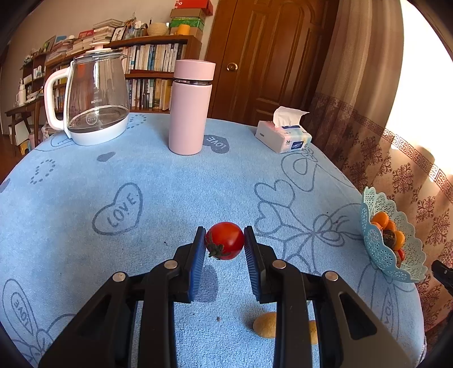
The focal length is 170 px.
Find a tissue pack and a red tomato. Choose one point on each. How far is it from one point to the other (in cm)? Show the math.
Tissue pack: at (283, 136), depth ≈ 35.2 cm
Red tomato: at (225, 239), depth ≈ 10.9 cm
Difference in the image plane ≈ 19.2 cm
Depth difference = 35.2 − 10.9 = 24.3 cm
Total distance = √(difference in the image plane² + depth difference²) = √(19.2² + 24.3²) = 31.0 cm
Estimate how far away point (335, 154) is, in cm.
82.1
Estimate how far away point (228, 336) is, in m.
0.102
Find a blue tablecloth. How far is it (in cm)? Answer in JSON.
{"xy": [159, 192], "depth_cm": 21.0}
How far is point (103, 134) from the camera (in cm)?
26.1
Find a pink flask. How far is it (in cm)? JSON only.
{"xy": [191, 107], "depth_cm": 24.3}
